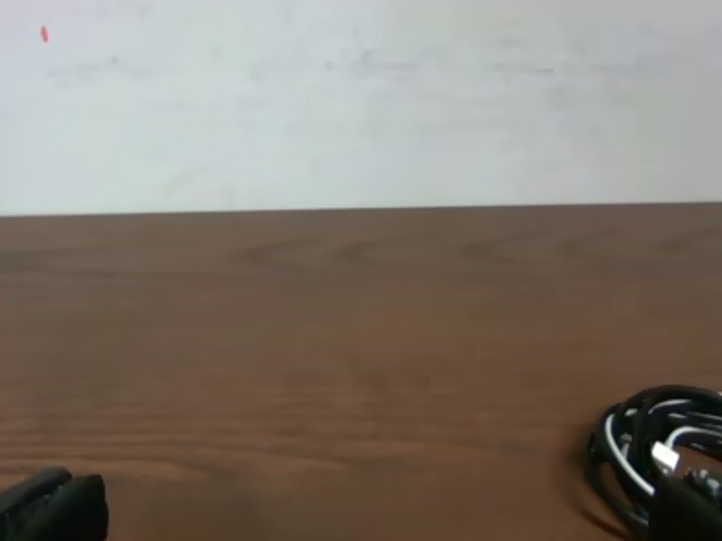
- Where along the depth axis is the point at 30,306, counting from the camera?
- ~45.2 cm
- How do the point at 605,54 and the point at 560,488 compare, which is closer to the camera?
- the point at 560,488
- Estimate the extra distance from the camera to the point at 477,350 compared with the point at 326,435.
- ~7.4 cm
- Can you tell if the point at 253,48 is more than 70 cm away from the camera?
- no
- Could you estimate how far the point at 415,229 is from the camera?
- ~58.3 cm
